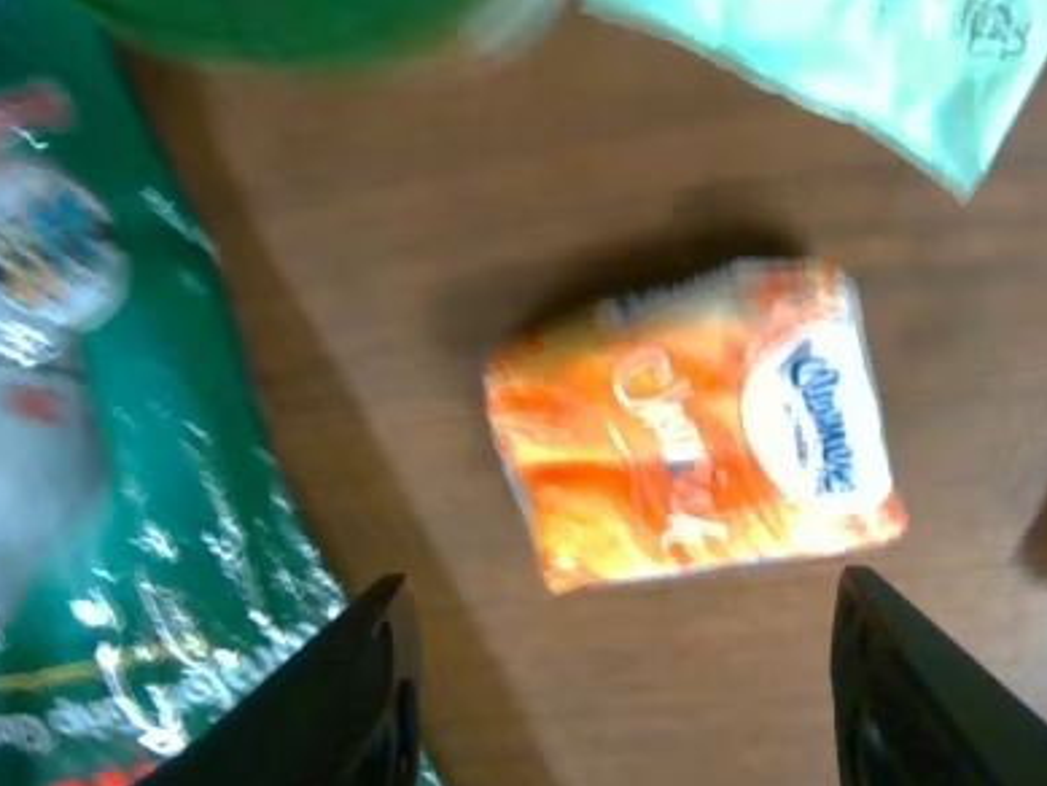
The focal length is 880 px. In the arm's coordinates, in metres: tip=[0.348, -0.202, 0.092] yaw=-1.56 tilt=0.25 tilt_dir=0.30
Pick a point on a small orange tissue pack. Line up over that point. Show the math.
Small orange tissue pack: at (687, 407)
Spot straight below the gripper: (656, 405)
Error right in the picture ≈ 0.005 m
Error up in the picture ≈ 0.000 m
Picture right, in the arm's axes = (cos(yaw), sin(yaw)) = (cos(-1.56), sin(-1.56)) = (0.011, -1.000)
Picture up, in the arm's axes = (-sin(yaw), cos(yaw)) = (1.000, 0.011)
Move = error right × picture right + error up × picture up = 0.005 × (0.011, -1.000) + 0.000 × (1.000, 0.011) = (0.000, -0.005) m
New position = tip + move = (0.348, -0.202) + (0.000, -0.005) = (0.348, -0.207) m
Distance to move = √(0.000² + (-0.005)²) = 0.005 m
Lined up already (within 0.02 m)? 0.005 < 0.02, so yes
